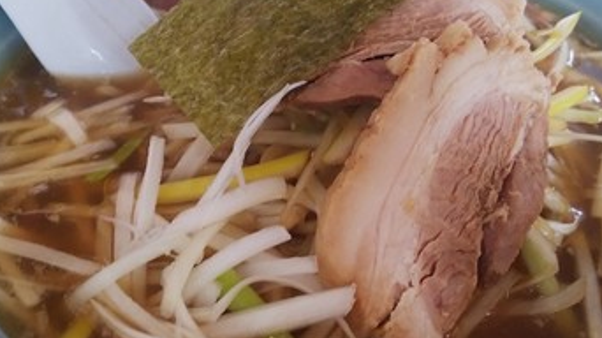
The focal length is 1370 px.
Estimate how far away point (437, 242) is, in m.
0.35
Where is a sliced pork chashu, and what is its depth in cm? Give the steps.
Pixel: (437, 187)
Endpoints: (374, 335), (500, 36)
Span in pixels = √((500 − 374)² + (335 − 36)²) = 324 px
Physical span ≈ 8.3 cm
Depth = focal length × physical span ÷ span in pixels = 1370 × 8.3 ÷ 324 = 35.1 cm
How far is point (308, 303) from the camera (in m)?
0.35
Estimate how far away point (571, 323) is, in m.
0.36
